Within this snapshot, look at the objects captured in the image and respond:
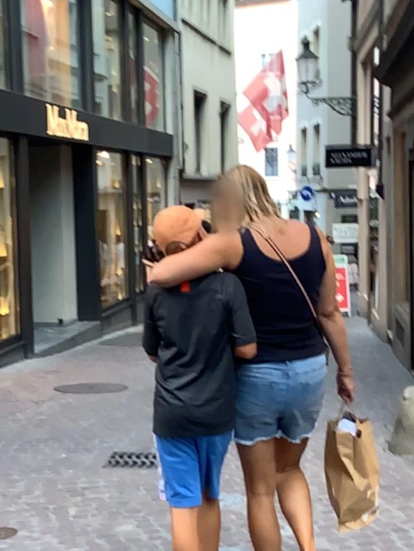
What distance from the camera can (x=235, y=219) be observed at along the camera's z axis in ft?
11.0

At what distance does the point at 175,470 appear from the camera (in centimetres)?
335

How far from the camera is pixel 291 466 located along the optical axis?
359 cm

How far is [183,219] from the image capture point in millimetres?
3379

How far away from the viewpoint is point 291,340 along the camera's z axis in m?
3.39

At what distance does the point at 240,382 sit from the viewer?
3.40 meters

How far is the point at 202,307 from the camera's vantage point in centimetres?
329

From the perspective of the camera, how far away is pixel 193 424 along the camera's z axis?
3.34 m

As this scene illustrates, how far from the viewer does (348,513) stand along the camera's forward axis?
3.69m
